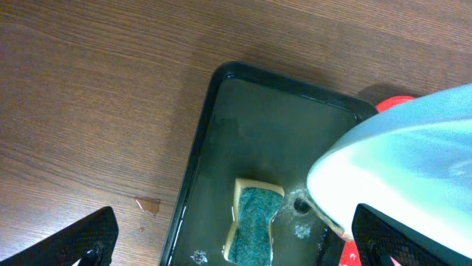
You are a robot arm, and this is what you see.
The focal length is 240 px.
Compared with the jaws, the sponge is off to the right.
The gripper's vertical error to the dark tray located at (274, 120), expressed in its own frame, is 4.2 cm down.
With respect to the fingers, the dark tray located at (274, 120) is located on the right.
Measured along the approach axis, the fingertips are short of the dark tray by 19.7 cm.
